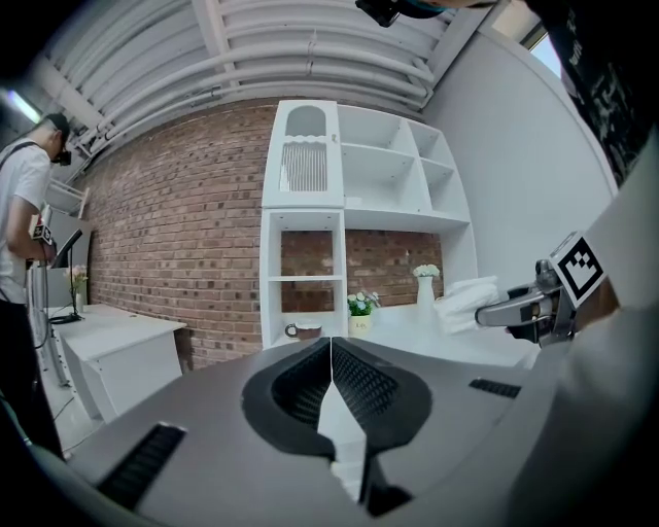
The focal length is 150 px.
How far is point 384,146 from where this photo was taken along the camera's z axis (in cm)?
86.6

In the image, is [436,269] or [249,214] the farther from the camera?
[249,214]

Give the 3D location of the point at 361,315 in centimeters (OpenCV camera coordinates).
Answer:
(14.2, 22.7, 63.9)

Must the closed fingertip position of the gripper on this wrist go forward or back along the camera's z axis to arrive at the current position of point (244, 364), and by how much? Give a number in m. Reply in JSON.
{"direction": "back", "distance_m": 0.042}

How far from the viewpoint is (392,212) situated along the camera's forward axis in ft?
1.909

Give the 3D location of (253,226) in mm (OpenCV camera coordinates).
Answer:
(-417, -200, 806)

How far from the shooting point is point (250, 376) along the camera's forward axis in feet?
0.189

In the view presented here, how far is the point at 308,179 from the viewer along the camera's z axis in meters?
0.544

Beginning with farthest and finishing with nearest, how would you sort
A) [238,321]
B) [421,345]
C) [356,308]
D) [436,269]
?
1. [238,321]
2. [436,269]
3. [356,308]
4. [421,345]

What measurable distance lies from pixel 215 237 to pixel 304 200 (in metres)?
0.615

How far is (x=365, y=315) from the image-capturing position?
2.109ft

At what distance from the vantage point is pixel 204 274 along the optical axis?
0.744 meters

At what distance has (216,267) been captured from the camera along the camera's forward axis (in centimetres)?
75.8

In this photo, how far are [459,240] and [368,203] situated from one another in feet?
1.835

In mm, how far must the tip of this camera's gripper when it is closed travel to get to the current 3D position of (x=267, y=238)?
480

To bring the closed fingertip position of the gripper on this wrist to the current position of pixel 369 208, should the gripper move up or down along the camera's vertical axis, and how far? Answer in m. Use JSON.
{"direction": "up", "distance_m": 0.262}

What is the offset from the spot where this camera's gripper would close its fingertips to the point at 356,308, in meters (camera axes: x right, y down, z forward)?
(0.109, 0.137, 0.519)

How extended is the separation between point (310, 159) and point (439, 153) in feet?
2.731

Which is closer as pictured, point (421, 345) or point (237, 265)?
point (421, 345)

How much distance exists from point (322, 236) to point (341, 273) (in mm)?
368

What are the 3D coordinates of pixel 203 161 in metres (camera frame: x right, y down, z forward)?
(-0.870, -0.708, 0.788)

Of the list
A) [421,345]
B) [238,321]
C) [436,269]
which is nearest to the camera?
[421,345]

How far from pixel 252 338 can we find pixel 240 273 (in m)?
0.362

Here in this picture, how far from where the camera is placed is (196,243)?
75.0 centimetres

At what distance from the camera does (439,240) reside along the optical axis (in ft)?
3.136

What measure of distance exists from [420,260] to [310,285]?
0.711 meters

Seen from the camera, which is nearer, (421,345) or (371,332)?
(421,345)
